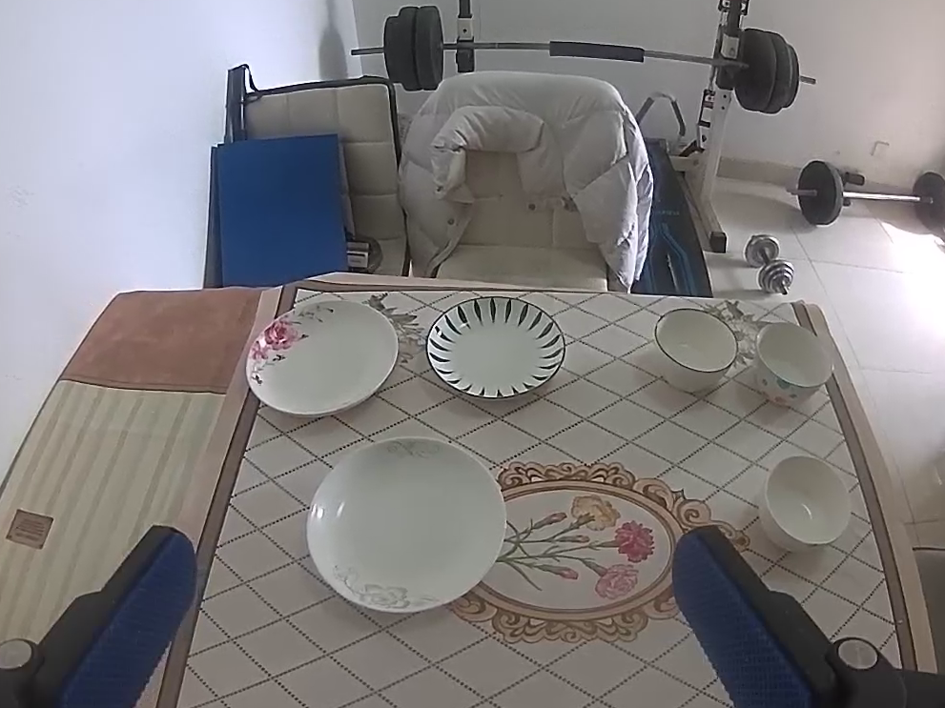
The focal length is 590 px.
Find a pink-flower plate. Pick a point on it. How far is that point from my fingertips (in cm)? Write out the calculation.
Where the fingertips would meet: pixel (431, 511), depth ≈ 13.1 cm
Pink-flower plate: pixel (321, 355), depth ≈ 80.7 cm
Forward = object depth − fingertip depth = 80.7 − 13.1 = 67.6 cm
Right of the fingertips ≈ -15.4 cm
Down from the fingertips ≈ -4.0 cm
Distance = √(forward² + right² + down²) = √(67.6² + (-15.4)² + (-4.0)²) = 69.4 cm
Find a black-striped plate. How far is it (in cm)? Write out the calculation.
Position in the image: (496, 348)
Opposite edges: (425, 348), (565, 348)
Size in the image = 565 − 425 = 140 px
Real size ≈ 18.8 cm
Depth = focal length × real size ÷ size in the image = 590 × 18.8 ÷ 140 = 79.2 cm
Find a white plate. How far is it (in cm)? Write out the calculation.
Position in the image: (407, 524)
Opposite edges: (306, 544), (504, 505)
Size in the image = √((504 − 306)² + (544 − 505)²) = 202 px
Real size ≈ 21.7 cm
Depth = focal length × real size ÷ size in the image = 590 × 21.7 ÷ 202 = 63.4 cm
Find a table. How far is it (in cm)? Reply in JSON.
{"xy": [391, 703], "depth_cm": 48.9}
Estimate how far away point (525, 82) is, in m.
1.180
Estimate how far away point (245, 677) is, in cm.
50.8
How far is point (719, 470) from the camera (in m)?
0.631
